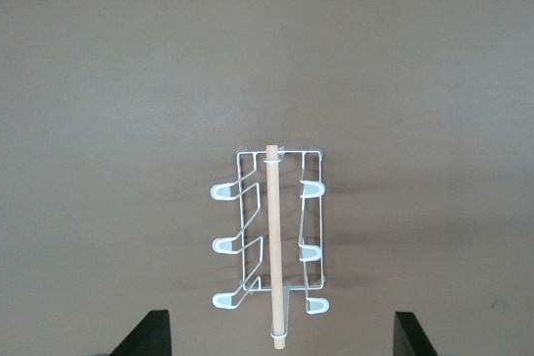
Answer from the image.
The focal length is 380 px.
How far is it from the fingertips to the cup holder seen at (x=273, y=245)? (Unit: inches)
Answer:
11
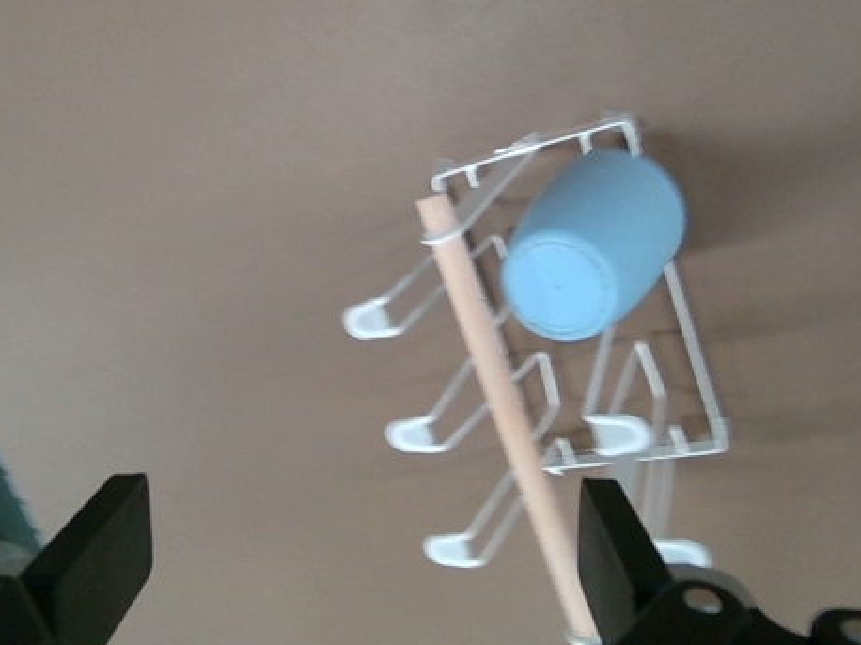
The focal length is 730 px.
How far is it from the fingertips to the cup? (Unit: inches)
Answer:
7
